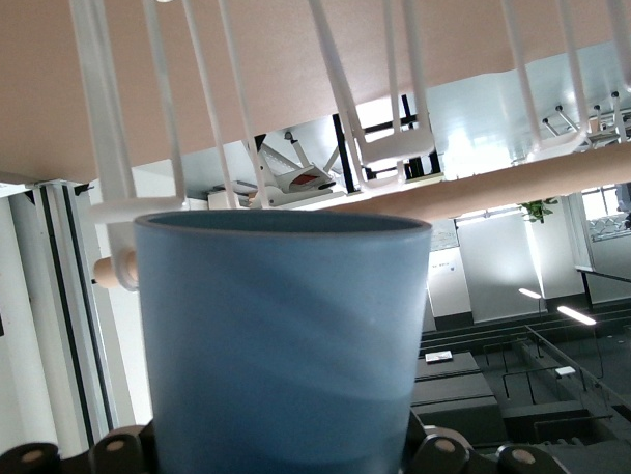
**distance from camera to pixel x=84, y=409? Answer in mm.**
~558 mm

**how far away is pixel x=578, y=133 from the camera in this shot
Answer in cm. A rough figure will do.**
~17 cm

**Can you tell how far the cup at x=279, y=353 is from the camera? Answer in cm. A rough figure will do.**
~8 cm

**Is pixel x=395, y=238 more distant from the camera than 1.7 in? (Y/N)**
Y

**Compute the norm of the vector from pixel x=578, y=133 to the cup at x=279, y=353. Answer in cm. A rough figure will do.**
~16 cm

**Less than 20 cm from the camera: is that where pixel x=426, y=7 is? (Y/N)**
N

